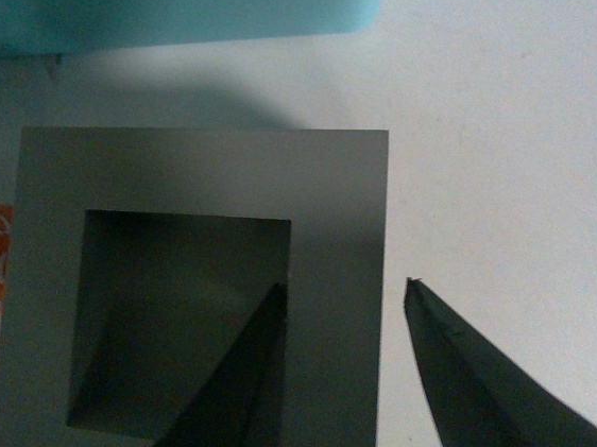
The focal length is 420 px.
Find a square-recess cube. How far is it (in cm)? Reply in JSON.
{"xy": [120, 314], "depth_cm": 11.0}
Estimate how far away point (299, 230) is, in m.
0.088
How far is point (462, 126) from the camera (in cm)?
16.5
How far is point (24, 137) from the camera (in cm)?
9.9
